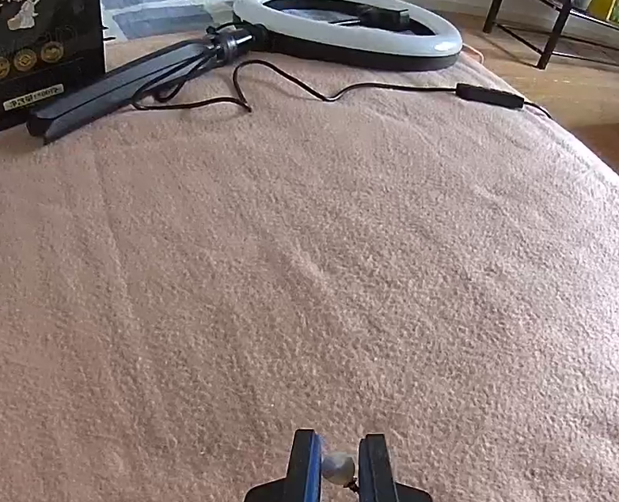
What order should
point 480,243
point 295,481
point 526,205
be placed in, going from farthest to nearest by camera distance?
point 526,205
point 480,243
point 295,481

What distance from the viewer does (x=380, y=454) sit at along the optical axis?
0.339 ft

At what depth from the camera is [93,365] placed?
0.606ft

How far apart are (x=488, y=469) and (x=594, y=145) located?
1318 mm

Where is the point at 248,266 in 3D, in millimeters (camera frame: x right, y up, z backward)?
(-29, -7, -235)

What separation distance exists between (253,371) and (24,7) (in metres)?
0.282

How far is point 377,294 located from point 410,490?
0.477 feet

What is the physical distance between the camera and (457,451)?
0.178 metres

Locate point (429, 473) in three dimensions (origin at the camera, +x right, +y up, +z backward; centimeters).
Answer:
(4.6, -8.5, -17.0)

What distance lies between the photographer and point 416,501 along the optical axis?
0.086 m

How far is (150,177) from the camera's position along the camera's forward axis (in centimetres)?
27.7

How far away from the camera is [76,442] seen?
160 millimetres

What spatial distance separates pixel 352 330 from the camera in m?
0.215

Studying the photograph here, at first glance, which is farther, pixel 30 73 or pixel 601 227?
pixel 601 227

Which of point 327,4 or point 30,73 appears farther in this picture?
point 327,4

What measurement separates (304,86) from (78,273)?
0.233 m

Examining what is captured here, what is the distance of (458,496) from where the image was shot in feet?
0.538
